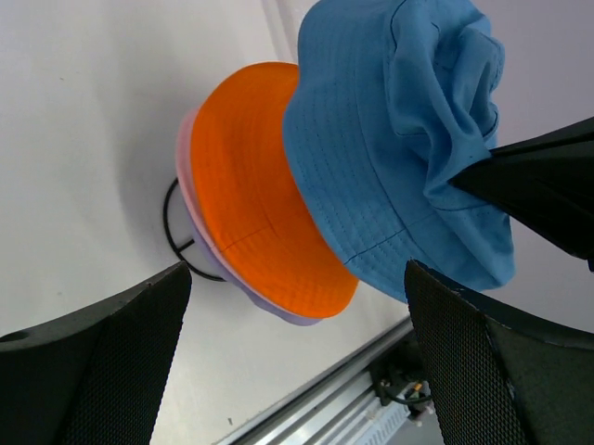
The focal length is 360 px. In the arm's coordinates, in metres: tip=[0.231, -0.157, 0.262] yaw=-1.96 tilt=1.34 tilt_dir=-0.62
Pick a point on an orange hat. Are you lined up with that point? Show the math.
Orange hat: pixel (258, 222)
Where the gripper would land if lowered straight down: (96, 314)
Error right in the image ≈ 0.054 m
Error up in the image ≈ 0.058 m
Image right, in the arm's axes = (cos(yaw), sin(yaw)) = (cos(-1.96), sin(-1.96)) = (-0.379, -0.925)
Image up, in the arm's axes = (-sin(yaw), cos(yaw)) = (0.925, -0.379)
Move = error right × image right + error up × image up = 0.054 × (-0.379, -0.925) + 0.058 × (0.925, -0.379) = (0.033, -0.072) m
New position = tip + move = (0.231, -0.157) + (0.033, -0.072) = (0.264, -0.229) m
Distance to move = √(0.033² + (-0.072)²) = 0.079 m
Lined up (within 0.02 m)? 0.079 ≥ 0.02, so no
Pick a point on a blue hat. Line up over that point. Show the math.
Blue hat: pixel (393, 161)
Where the gripper would land if lowered straight down: (96, 314)
Error right in the image ≈ 0.063 m
Error up in the image ≈ 0.067 m
Image right, in the arm's axes = (cos(yaw), sin(yaw)) = (cos(-1.96), sin(-1.96)) = (-0.379, -0.925)
Image up, in the arm's axes = (-sin(yaw), cos(yaw)) = (0.925, -0.379)
Move = error right × image right + error up × image up = 0.063 × (-0.379, -0.925) + 0.067 × (0.925, -0.379) = (0.038, -0.084) m
New position = tip + move = (0.231, -0.157) + (0.038, -0.084) = (0.269, -0.241) m
Distance to move = √(0.038² + (-0.084)²) = 0.092 m
Lined up before the move (within 0.02 m)? 0.092 ≥ 0.02, so no
